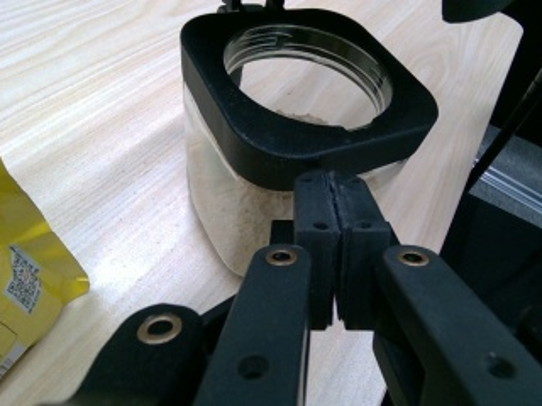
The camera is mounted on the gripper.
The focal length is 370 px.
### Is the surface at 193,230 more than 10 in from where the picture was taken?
No

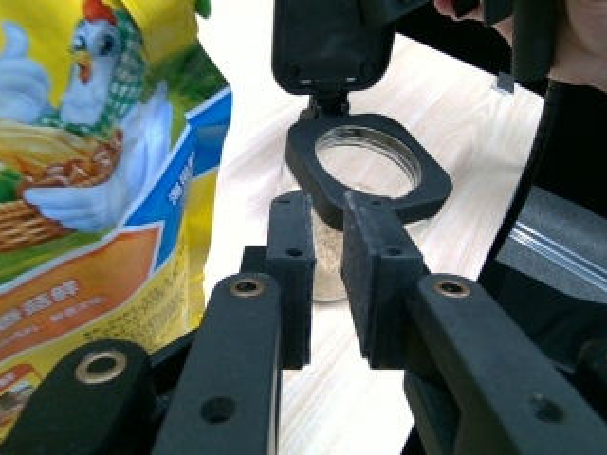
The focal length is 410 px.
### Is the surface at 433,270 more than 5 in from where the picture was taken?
Yes

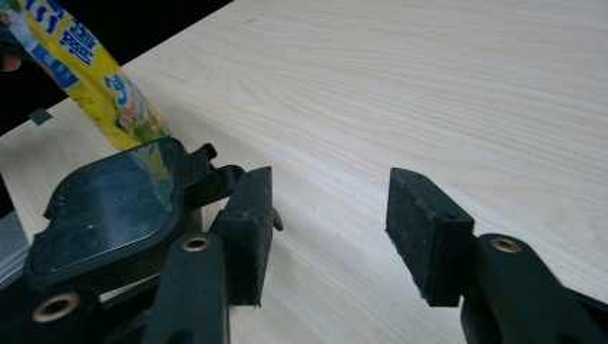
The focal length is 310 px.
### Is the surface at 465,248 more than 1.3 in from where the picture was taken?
Yes

